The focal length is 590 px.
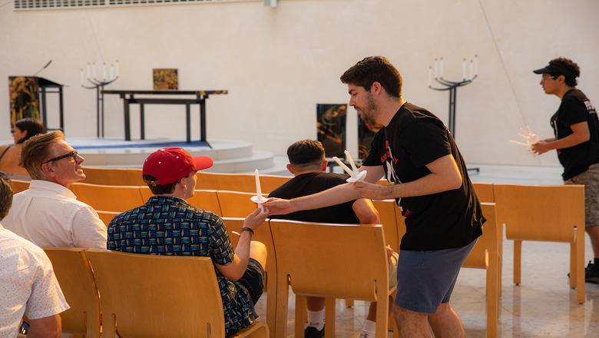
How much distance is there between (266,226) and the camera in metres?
2.54

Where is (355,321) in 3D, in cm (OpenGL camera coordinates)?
(32, -88, -337)

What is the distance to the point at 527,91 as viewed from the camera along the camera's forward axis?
973 centimetres

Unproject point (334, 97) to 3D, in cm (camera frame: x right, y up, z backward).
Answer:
(65, 133, -1098)

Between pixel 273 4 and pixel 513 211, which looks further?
pixel 273 4

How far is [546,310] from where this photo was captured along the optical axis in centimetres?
348

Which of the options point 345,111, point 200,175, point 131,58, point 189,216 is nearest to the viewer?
point 189,216

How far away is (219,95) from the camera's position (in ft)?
38.3

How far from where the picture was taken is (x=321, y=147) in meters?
2.94

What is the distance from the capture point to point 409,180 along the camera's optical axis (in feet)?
7.08

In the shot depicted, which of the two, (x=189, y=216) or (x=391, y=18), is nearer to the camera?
(x=189, y=216)

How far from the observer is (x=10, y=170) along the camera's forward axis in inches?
175

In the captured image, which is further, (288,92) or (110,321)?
(288,92)

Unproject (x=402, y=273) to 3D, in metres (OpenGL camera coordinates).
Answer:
(0.38, -0.39, -2.18)

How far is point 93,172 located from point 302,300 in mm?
2787

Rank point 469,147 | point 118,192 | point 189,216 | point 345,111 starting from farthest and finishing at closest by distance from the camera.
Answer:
point 469,147, point 345,111, point 118,192, point 189,216

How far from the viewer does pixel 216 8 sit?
456 inches

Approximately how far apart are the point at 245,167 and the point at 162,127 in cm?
465

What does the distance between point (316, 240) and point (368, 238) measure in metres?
0.22

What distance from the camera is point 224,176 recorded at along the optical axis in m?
4.47

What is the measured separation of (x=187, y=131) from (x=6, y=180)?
691cm

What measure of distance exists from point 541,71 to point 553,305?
1658 mm

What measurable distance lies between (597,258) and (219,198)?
2.66 m
